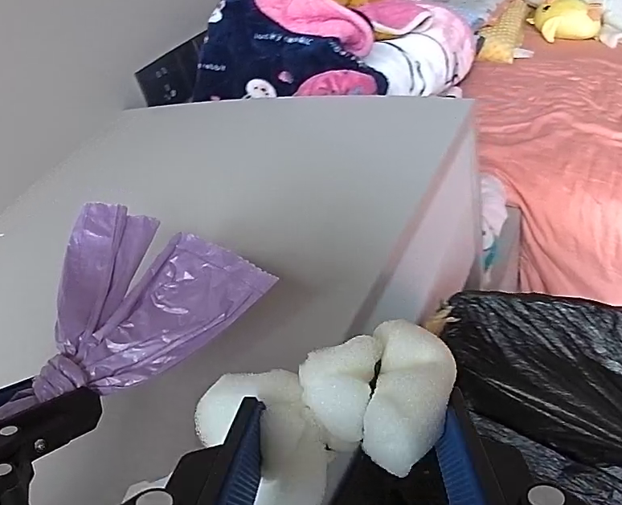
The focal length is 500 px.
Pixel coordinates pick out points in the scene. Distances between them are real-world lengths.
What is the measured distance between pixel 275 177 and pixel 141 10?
46.5cm

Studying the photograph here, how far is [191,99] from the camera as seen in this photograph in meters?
0.760

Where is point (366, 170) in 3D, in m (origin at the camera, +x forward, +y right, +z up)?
(0.362, 0.040, 0.061)

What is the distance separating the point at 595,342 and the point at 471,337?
0.097 metres

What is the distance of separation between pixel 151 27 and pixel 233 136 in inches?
13.83

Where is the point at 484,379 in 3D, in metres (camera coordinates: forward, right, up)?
(0.380, 0.143, -0.104)

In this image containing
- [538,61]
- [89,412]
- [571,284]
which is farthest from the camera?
[538,61]

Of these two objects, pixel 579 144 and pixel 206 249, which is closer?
pixel 206 249

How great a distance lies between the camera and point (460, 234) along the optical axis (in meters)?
0.422

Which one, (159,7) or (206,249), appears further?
(159,7)

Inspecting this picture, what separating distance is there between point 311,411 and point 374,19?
85.2cm

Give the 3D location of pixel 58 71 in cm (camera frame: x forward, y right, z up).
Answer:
(55.9, -33.6, 24.1)

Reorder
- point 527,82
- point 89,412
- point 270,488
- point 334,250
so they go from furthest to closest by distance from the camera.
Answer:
point 527,82, point 334,250, point 89,412, point 270,488

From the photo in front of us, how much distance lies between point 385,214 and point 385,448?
22.3 cm

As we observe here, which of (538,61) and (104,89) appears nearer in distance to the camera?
(104,89)

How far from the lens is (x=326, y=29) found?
2.074 feet

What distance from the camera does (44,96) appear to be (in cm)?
55.1

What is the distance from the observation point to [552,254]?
30.60 inches

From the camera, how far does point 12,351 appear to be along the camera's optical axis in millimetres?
312

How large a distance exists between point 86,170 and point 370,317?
0.413 meters

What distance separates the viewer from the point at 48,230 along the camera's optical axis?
1.437 feet

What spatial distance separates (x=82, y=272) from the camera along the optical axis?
22.0 cm

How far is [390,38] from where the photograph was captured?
0.827m
